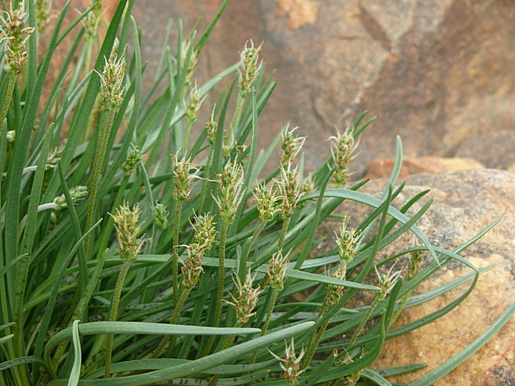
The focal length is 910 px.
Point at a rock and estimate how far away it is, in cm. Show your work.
Position in the image: (420, 166)
Opposite edges: (367, 169), (480, 163)
Span in pixels = √((480 − 367)² + (169 − 163)²) = 113 px
Real span ≈ 10.5 cm
Depth = focal length × real span / span in pixels = 910 × 10.5 / 113 = 84.6 cm
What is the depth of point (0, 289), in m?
0.44
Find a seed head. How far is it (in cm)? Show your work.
Position in the image: (230, 190)
Opposite edges: (226, 220), (234, 162)
Span in pixels = √((234 − 226)² + (220 − 162)²) = 59 px
Real span ≈ 2.4 cm
Depth = focal length × real span / span in pixels = 910 × 2.4 / 59 = 37.0 cm
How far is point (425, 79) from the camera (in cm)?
101.4
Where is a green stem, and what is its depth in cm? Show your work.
Position in the image: (97, 171)
Opposite edges: (86, 256), (109, 109)
Span in pixels = √((109 − 86)² + (256 − 109)²) = 149 px
Real span ≈ 6.9 cm
Depth = focal length × real span / span in pixels = 910 × 6.9 / 149 = 42.1 cm
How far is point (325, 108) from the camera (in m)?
0.98
